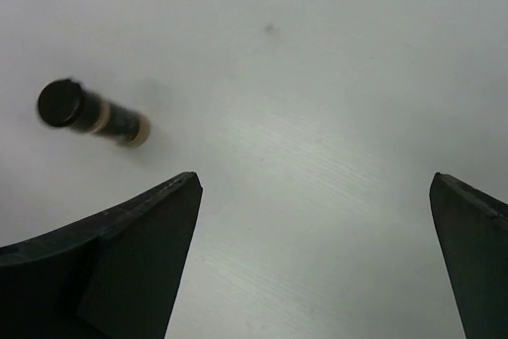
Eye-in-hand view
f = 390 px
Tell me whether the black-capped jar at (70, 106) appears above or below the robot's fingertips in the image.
above
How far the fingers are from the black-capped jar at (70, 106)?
24.4 centimetres
